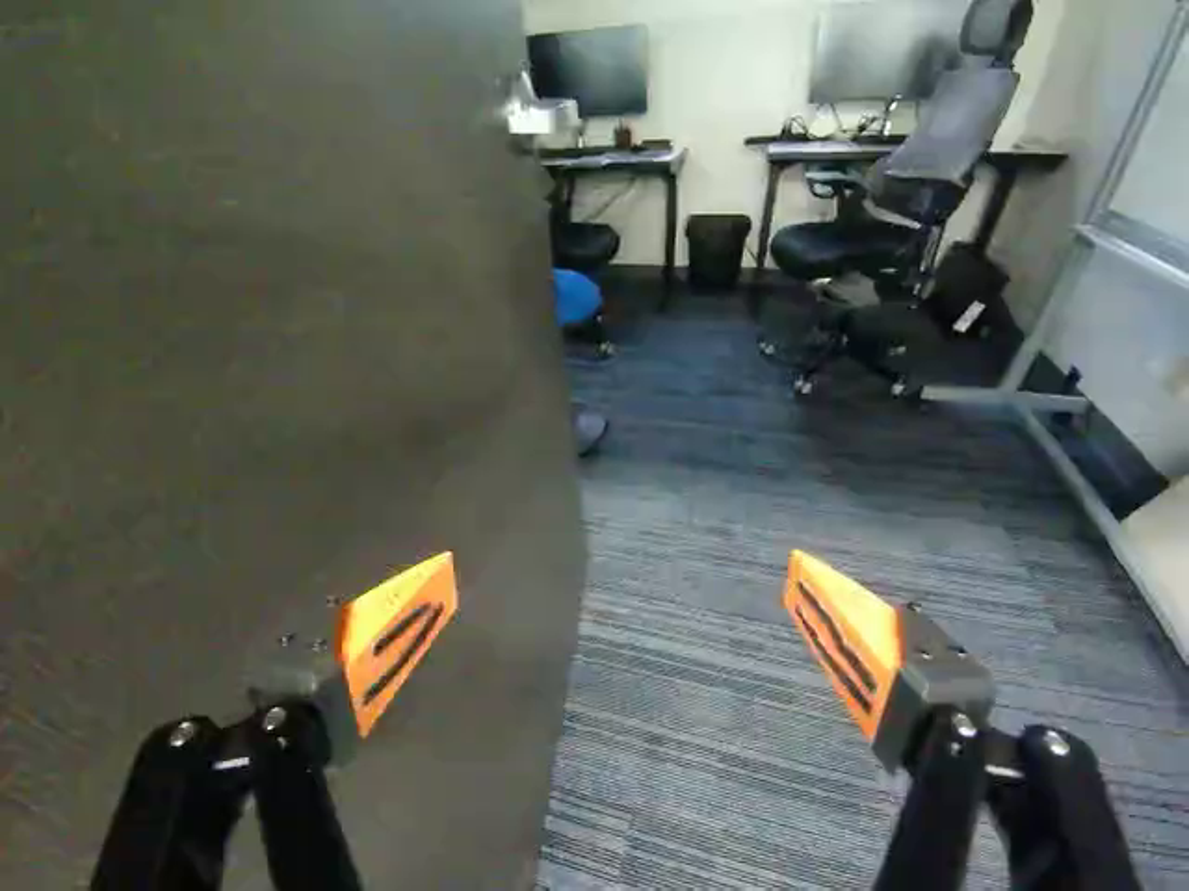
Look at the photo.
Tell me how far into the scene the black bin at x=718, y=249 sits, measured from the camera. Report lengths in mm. The distance from the camera to the black bin at x=718, y=249 is 2612mm.
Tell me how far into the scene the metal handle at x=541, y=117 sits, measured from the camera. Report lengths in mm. The distance from the camera to the metal handle at x=541, y=117 is 531mm.
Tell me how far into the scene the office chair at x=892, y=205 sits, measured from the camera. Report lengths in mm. The distance from the camera to the office chair at x=892, y=205 is 1623mm.
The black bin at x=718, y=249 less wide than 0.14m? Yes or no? No
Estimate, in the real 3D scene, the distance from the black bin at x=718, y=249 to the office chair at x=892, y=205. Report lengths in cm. From the black bin at x=718, y=249 to the office chair at x=892, y=205 it is 111.5cm.
